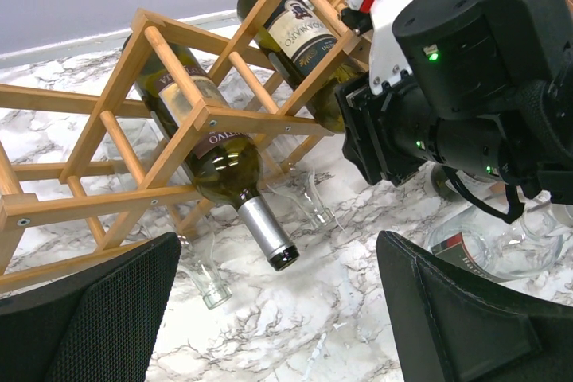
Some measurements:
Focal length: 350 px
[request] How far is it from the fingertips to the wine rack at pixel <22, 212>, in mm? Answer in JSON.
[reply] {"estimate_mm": 196}
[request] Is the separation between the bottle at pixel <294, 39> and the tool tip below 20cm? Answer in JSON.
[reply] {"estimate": false}
